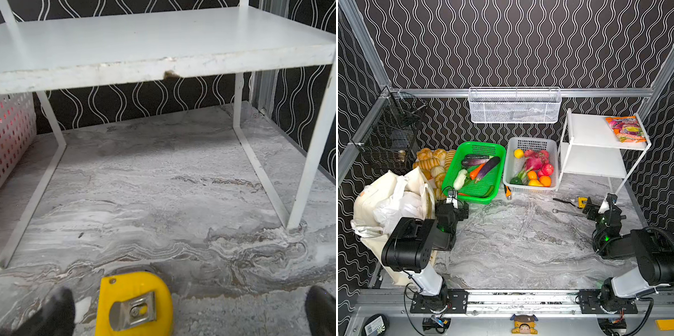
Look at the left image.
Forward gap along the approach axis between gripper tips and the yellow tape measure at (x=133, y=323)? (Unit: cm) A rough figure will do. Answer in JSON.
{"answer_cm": 4}

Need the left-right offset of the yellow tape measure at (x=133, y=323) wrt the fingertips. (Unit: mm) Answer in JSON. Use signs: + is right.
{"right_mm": -38}

